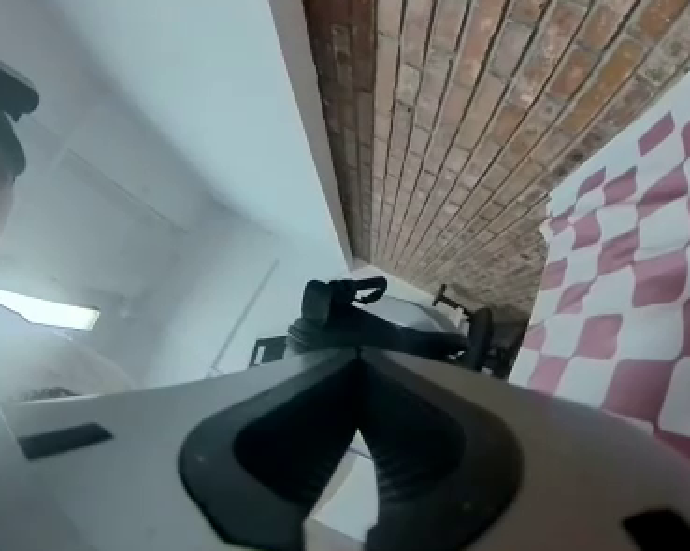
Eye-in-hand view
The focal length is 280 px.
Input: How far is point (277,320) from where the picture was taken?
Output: 2475 millimeters
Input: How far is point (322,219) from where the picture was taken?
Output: 1425 millimeters
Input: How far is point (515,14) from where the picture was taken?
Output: 277 millimeters
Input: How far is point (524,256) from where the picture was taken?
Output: 994 millimeters
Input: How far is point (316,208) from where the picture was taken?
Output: 1293 millimeters
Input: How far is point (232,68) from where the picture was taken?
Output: 565 millimeters
